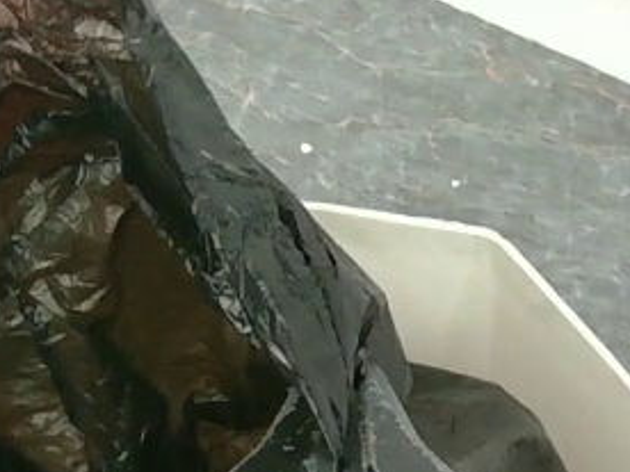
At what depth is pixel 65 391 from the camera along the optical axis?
171 millimetres

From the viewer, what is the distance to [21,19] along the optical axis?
168 millimetres

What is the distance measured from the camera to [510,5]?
26.30 inches

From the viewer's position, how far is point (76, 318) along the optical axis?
170 millimetres

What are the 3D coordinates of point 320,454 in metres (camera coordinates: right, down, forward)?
(0.001, 0.023, 0.104)

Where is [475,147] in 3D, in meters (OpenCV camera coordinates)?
(0.102, -0.055, 0.619)

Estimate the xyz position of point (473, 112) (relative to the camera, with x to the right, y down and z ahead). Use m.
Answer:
(0.102, -0.079, 0.632)

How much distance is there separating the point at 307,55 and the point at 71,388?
20.61 inches

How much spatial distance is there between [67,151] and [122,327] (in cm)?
3.1

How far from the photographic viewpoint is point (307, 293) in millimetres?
135

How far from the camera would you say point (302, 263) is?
139 millimetres

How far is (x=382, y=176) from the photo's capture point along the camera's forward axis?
24.23 inches

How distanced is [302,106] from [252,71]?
0.05 metres

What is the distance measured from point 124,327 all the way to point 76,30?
0.165 ft

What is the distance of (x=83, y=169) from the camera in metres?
0.17

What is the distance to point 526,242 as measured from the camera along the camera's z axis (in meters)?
0.58

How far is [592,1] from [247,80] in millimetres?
232
